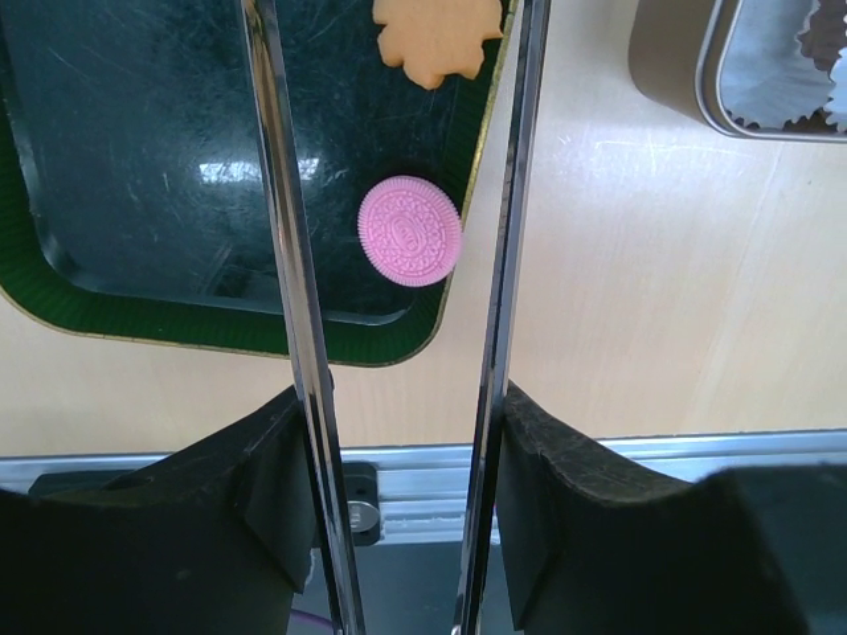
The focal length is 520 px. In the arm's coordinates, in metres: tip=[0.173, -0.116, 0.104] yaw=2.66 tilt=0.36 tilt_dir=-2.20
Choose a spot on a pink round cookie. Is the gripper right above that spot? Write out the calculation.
Pink round cookie: pixel (412, 233)
Spot straight below the gripper: (403, 273)
Gap right in the picture: about 0.004 m
Gap up in the picture: about 0.017 m
Picture right, in the arm's axes = (cos(yaw), sin(yaw)) = (cos(2.66), sin(2.66)) = (-0.886, 0.463)
Picture up, in the arm's axes = (-sin(yaw), cos(yaw)) = (-0.463, -0.886)
Move = gap right * picture right + gap up * picture up = 0.004 * (-0.886, 0.463) + 0.017 * (-0.463, -0.886) = (-0.011, -0.013) m
Target = tip + move = (0.173, -0.116) + (-0.011, -0.013) = (0.162, -0.129) m
Distance to move = sqrt((-0.011)^2 + (-0.013)^2) = 0.017 m
Lined up (within 0.02 m)? 0.017 < 0.02, so yes
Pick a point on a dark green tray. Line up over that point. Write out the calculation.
Dark green tray: pixel (118, 159)
Spot straight below the gripper: (403, 273)
Gap right in the picture: about -0.111 m
Gap up in the picture: about 0.044 m
Picture right, in the arm's axes = (cos(yaw), sin(yaw)) = (cos(2.66), sin(2.66)) = (-0.886, 0.463)
Picture up, in the arm's axes = (-sin(yaw), cos(yaw)) = (-0.463, -0.886)
Move = gap right * picture right + gap up * picture up = -0.111 * (-0.886, 0.463) + 0.044 * (-0.463, -0.886) = (0.078, -0.090) m
Target = tip + move = (0.173, -0.116) + (0.078, -0.090) = (0.251, -0.206) m
Distance to move = sqrt(0.078^2 + (-0.090)^2) = 0.119 m
Lined up before the move (within 0.02 m)? 0.119 >= 0.02, so no
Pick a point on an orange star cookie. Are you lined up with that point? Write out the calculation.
Orange star cookie: pixel (437, 32)
Spot straight below the gripper: (403, 273)
Gap right in the picture: about 0.014 m
Gap up in the picture: about 0.086 m
Picture right, in the arm's axes = (cos(yaw), sin(yaw)) = (cos(2.66), sin(2.66)) = (-0.886, 0.463)
Picture up, in the arm's axes = (-sin(yaw), cos(yaw)) = (-0.463, -0.886)
Move = gap right * picture right + gap up * picture up = 0.014 * (-0.886, 0.463) + 0.086 * (-0.463, -0.886) = (-0.052, -0.070) m
Target = tip + move = (0.173, -0.116) + (-0.052, -0.070) = (0.121, -0.186) m
Distance to move = sqrt((-0.052)^2 + (-0.070)^2) = 0.087 m
Lined up (within 0.02 m)? 0.087 >= 0.02, so no
